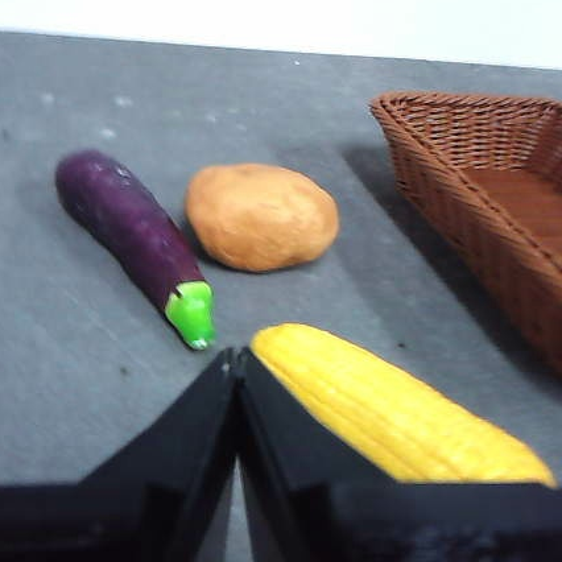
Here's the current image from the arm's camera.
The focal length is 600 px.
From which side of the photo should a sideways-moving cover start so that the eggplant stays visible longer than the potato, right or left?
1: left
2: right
2
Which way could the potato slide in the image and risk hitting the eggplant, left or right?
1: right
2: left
2
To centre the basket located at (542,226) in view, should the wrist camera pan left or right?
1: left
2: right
2
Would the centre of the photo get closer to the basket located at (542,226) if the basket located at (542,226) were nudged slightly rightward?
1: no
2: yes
1
